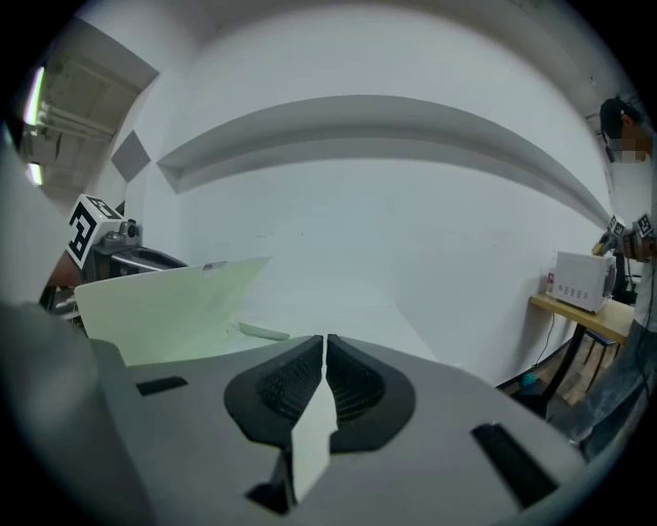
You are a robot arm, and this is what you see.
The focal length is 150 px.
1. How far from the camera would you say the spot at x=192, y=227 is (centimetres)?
about 62.5 centimetres
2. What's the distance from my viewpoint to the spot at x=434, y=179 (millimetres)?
about 497 millimetres
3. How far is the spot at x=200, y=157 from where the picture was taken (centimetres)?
about 56.4 centimetres
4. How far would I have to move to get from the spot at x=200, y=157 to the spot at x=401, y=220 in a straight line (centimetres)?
about 99.3 centimetres
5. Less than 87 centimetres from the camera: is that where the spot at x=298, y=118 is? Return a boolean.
true
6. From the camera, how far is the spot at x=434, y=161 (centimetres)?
about 48.8 centimetres
